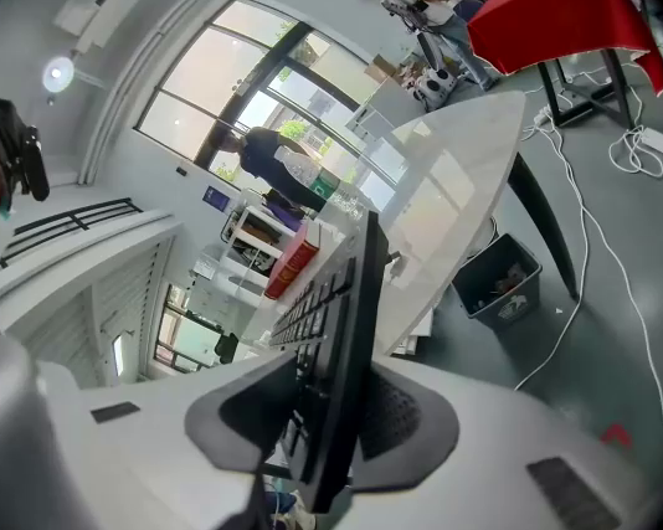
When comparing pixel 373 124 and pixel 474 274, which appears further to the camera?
pixel 373 124

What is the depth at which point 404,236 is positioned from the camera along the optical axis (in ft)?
0.75

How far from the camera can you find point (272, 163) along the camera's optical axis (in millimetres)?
1302

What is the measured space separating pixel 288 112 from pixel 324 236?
11.590 feet

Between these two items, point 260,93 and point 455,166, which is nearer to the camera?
point 455,166

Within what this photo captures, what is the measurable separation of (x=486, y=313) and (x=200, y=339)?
536.7cm

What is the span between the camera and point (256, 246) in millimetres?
1942

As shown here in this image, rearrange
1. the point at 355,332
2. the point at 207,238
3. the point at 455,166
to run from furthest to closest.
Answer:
the point at 207,238 → the point at 455,166 → the point at 355,332

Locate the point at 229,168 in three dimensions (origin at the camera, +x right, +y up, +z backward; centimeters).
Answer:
(-180.8, 172.7, -281.9)

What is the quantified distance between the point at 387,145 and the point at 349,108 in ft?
11.30

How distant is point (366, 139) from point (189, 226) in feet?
11.55

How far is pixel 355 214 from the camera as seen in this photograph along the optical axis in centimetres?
41.0

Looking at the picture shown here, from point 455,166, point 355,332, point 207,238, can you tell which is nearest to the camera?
point 355,332

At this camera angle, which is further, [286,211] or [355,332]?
[286,211]

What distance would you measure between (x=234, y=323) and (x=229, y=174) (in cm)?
271.2

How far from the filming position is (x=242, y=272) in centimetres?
211.2

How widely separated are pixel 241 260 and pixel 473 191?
3.21 metres

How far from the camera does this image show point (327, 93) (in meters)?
2.66

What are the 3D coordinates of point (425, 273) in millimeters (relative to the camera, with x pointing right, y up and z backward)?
(91, -9, -172)

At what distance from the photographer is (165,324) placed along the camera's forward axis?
3.60 metres

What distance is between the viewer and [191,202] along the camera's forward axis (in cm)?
271.5

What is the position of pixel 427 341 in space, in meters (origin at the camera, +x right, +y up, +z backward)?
(0.438, -0.349, -0.770)

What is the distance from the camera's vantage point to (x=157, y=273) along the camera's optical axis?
292.7 cm
